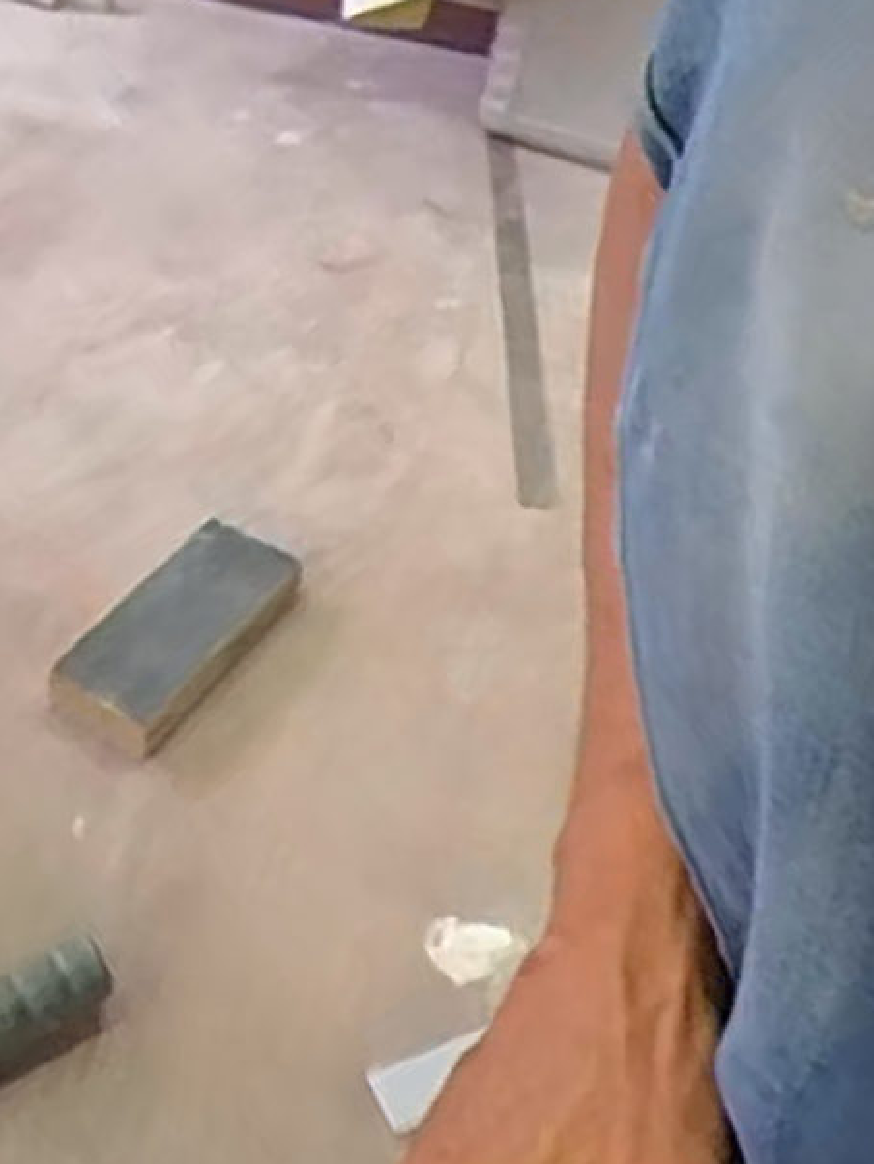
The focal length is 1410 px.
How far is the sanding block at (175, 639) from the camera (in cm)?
63.2
